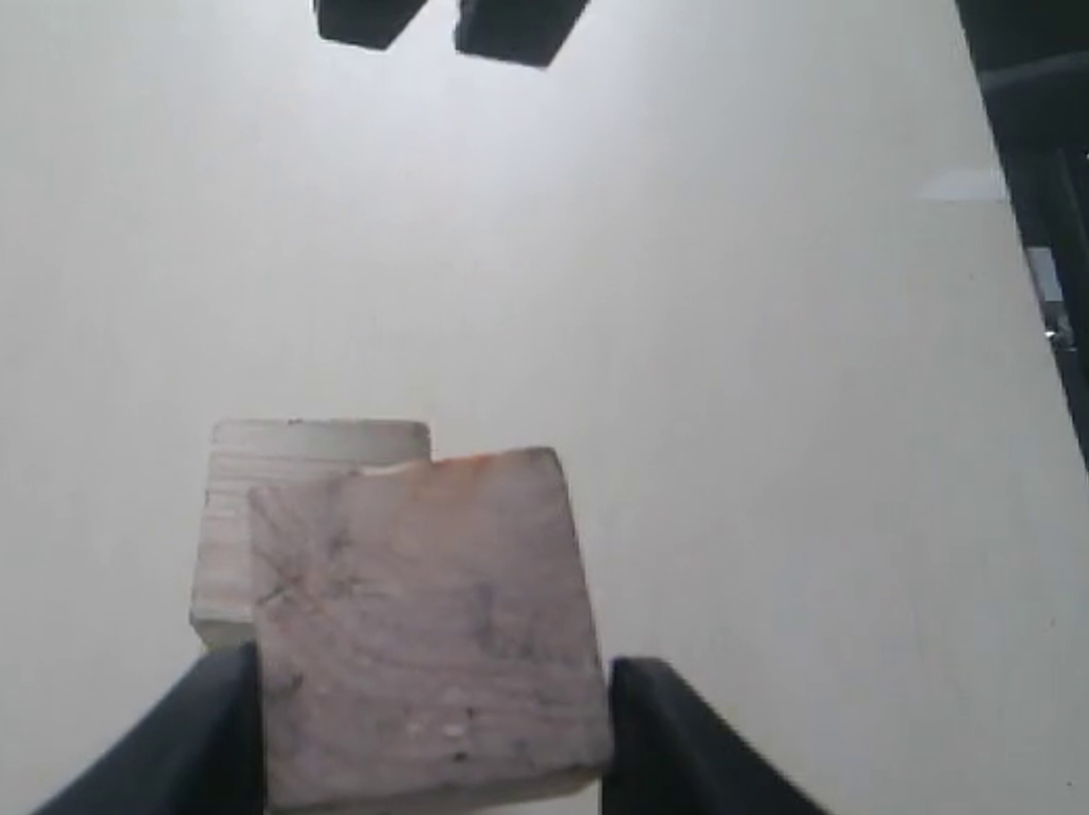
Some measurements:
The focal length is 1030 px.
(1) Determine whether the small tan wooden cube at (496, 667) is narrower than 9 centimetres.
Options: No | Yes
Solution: Yes
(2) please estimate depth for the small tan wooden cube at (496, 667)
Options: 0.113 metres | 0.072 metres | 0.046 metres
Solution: 0.113 metres
